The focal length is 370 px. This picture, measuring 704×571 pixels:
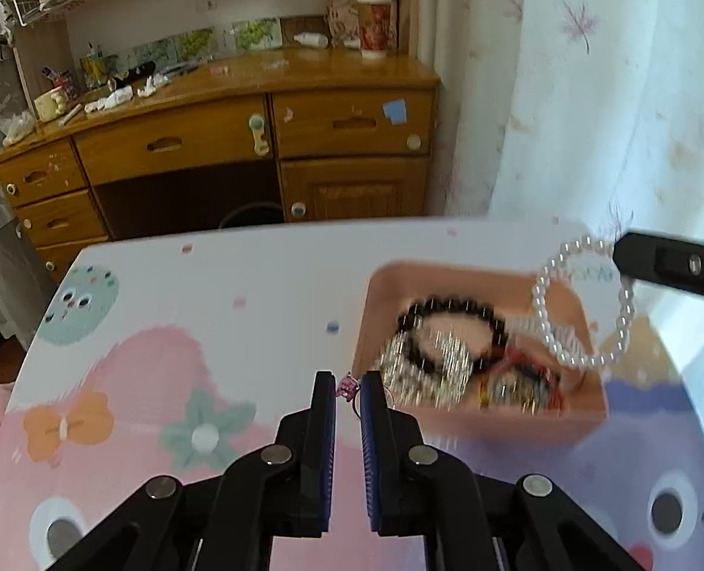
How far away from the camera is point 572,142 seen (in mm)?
390

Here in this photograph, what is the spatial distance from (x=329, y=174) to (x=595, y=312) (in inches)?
24.82

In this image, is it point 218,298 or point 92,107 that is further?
point 92,107

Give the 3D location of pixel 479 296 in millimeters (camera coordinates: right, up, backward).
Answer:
(110, -9, -308)

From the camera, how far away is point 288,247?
1.256 feet

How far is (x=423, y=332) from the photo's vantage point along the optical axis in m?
0.293

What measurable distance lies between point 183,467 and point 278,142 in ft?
2.211

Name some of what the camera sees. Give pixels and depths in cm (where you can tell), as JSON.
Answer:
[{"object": "table", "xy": [283, 268], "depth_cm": 36.1}, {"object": "cartoon-printed cloth", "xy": [114, 424], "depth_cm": 23.7}, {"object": "pink tray", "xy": [522, 427], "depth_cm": 21.1}, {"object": "pearl bracelet", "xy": [582, 304]}]

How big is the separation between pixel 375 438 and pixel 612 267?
0.415 metres

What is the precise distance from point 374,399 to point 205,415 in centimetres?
19.8

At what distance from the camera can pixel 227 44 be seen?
3.244ft

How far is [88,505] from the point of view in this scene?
0.186 m

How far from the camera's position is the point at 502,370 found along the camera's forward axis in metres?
0.260

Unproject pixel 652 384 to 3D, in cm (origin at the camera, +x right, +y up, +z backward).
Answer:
(28.2, -9.0, -25.1)

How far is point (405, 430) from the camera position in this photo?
0.091 m

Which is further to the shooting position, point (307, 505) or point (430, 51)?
point (430, 51)

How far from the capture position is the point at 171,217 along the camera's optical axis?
1.145 meters

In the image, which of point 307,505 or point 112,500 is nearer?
point 307,505
